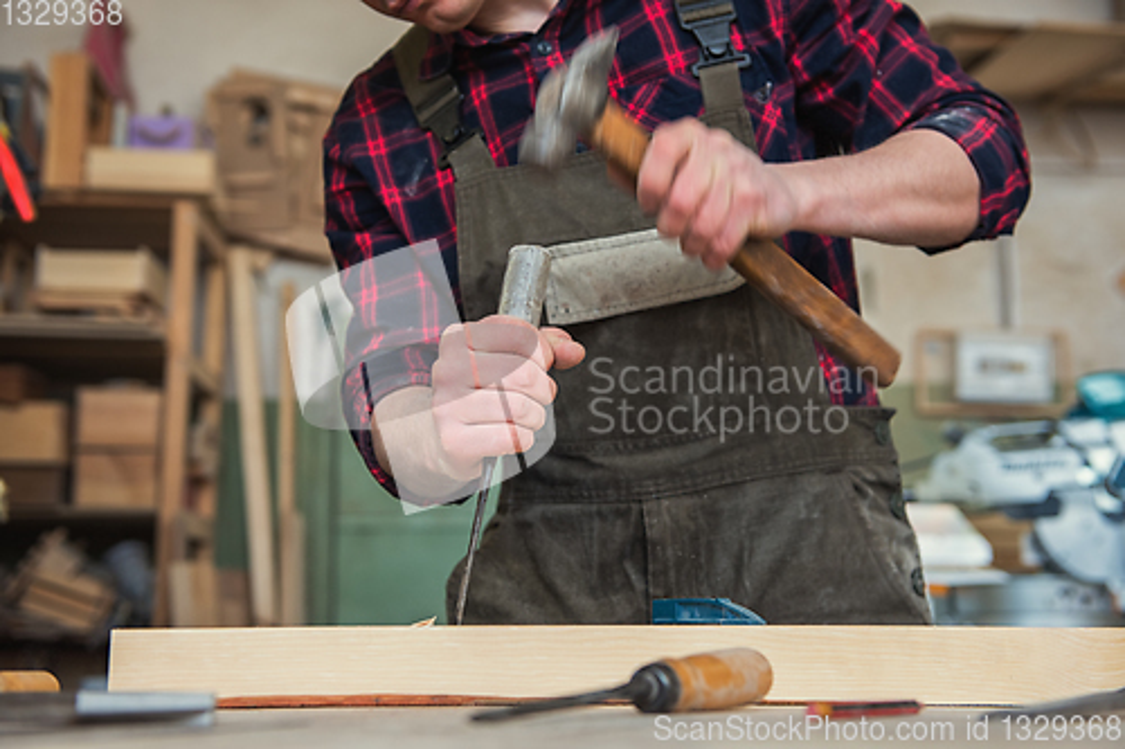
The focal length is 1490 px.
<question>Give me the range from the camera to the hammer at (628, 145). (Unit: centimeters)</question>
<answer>Approximately 94 centimeters.</answer>
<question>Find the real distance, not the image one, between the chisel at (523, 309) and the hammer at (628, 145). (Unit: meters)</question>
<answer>Approximately 0.18 meters.</answer>
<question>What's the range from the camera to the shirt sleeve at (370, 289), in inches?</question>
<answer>Approximately 48 inches.</answer>
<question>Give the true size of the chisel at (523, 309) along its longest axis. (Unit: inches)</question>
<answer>Approximately 11 inches.</answer>
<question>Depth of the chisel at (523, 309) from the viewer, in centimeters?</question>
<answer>Approximately 108 centimeters.</answer>
